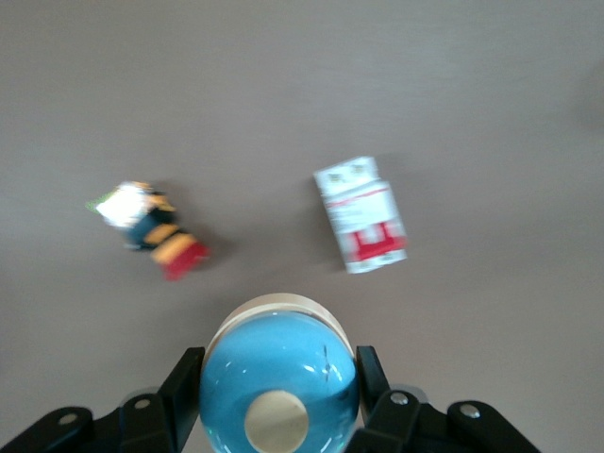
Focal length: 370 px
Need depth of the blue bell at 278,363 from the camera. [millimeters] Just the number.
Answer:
121
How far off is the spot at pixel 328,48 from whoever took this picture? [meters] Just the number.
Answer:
0.270
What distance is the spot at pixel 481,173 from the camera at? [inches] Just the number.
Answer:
11.3
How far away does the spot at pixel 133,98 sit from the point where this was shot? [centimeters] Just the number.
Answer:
27.8
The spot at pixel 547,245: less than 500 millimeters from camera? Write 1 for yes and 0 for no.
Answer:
1
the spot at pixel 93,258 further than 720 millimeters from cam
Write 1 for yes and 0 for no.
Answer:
0
